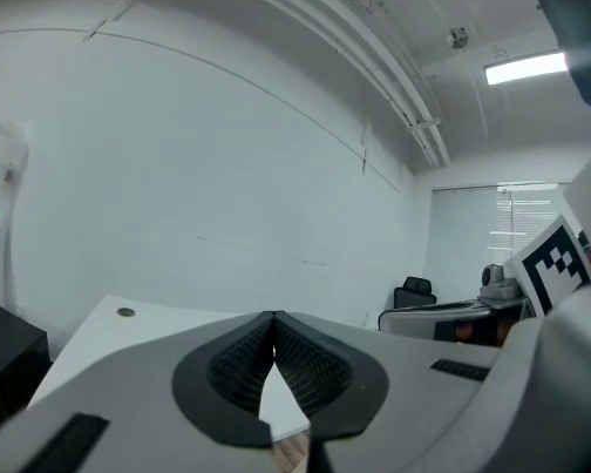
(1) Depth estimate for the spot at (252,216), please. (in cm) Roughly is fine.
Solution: About 101 centimetres
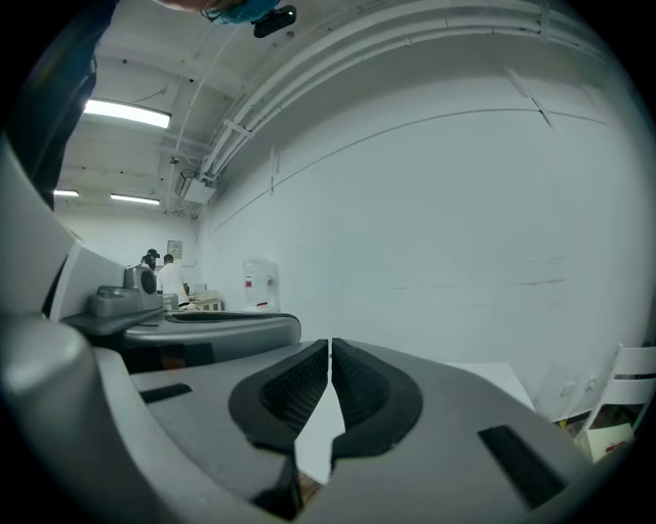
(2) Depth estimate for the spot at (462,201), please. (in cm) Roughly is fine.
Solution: About 63 centimetres
